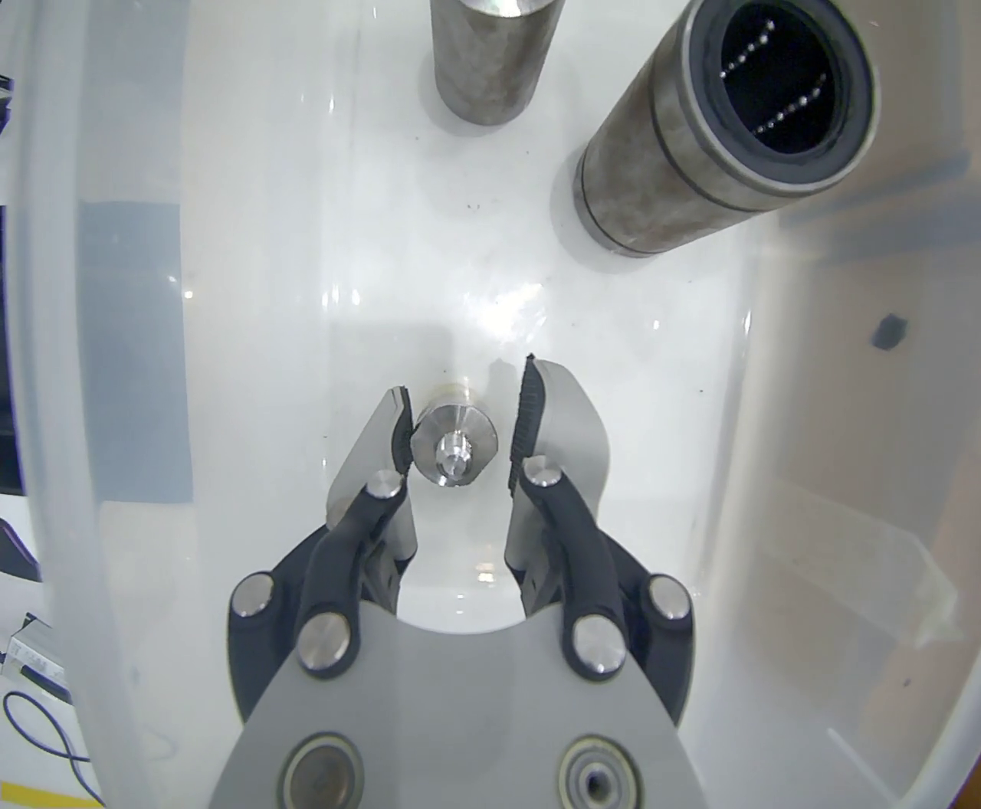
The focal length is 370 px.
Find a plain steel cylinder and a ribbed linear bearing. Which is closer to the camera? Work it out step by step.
Plain steel cylinder: pixel (490, 57), depth: about 9.9 cm
Ribbed linear bearing: pixel (719, 132), depth: about 7.0 cm
Depths: 7.0 < 9.9
Closer to the camera: ribbed linear bearing
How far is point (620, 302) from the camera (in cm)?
14.5
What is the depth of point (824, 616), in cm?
11.8
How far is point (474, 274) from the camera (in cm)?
14.1
